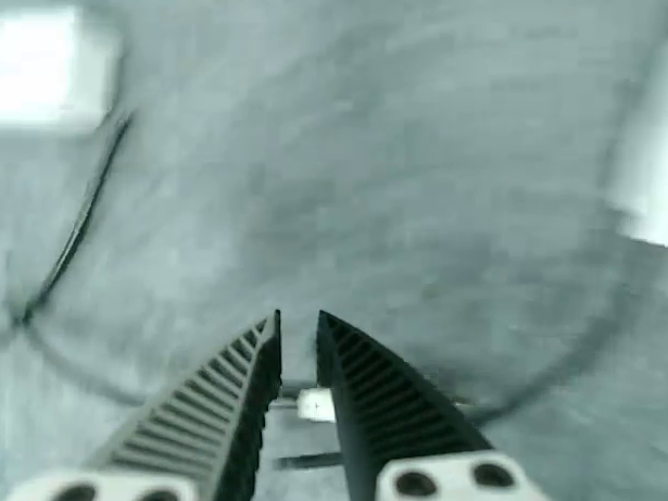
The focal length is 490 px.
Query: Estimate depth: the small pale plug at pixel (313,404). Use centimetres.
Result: Estimated at 15.3 centimetres.
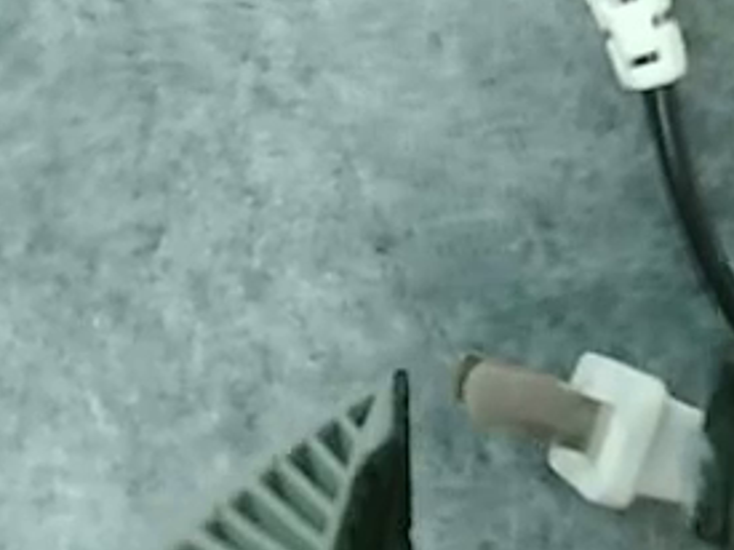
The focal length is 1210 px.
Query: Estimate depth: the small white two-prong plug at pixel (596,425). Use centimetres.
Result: Estimated at 12.3 centimetres.
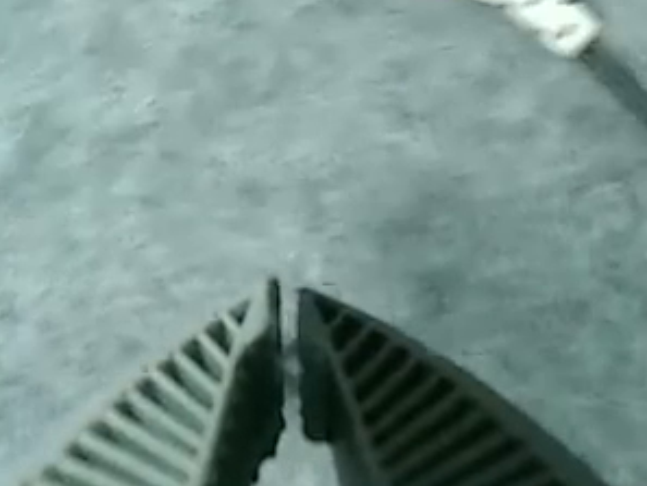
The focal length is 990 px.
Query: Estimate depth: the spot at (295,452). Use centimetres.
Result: Estimated at 15.7 centimetres.
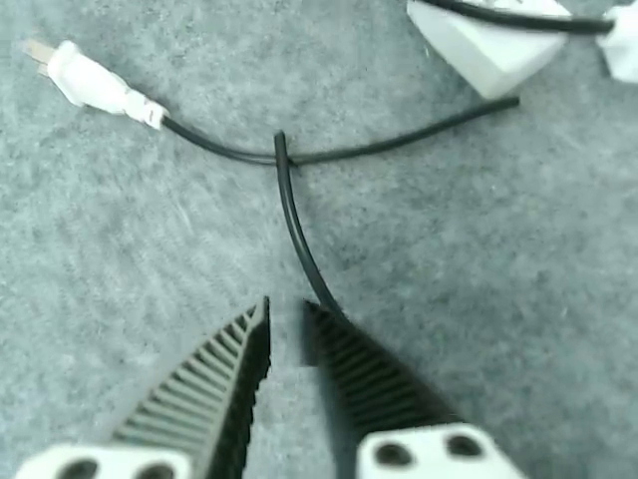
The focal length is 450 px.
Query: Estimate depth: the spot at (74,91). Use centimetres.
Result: Estimated at 14.9 centimetres.
